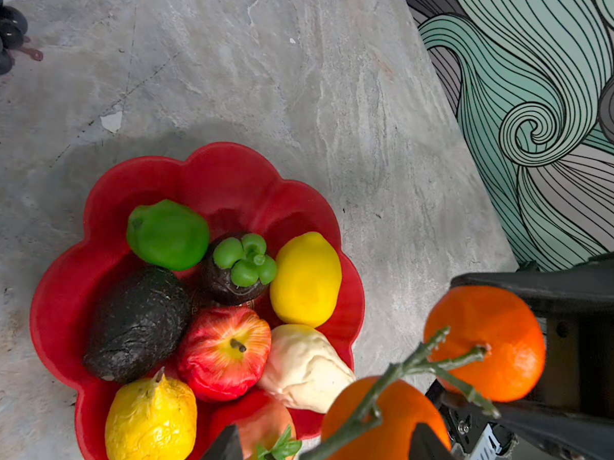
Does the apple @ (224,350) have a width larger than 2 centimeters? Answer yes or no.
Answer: yes
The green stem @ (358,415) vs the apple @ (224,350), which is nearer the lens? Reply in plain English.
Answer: For the green stem @ (358,415) versus the apple @ (224,350), closer to the camera is the green stem.
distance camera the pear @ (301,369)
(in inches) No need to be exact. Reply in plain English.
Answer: The range from the camera to the pear @ (301,369) is 11 inches.
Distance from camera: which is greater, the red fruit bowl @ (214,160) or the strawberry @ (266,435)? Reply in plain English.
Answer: As for the red fruit bowl @ (214,160) and the strawberry @ (266,435), the farther away is the red fruit bowl.
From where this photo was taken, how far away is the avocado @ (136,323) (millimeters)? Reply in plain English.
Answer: The avocado @ (136,323) lies at roughly 218 millimeters from the camera.
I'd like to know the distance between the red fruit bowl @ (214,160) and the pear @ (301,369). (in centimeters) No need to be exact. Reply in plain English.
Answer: The Euclidean distance from the red fruit bowl @ (214,160) to the pear @ (301,369) measures 18 centimeters.
